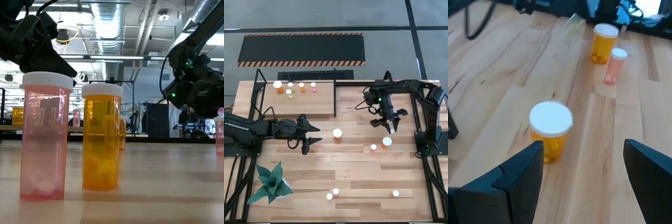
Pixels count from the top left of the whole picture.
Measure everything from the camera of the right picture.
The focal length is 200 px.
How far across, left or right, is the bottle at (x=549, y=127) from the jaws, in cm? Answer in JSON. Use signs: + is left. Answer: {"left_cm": 2.6}
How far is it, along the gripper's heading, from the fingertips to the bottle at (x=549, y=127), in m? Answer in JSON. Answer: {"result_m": 0.087}
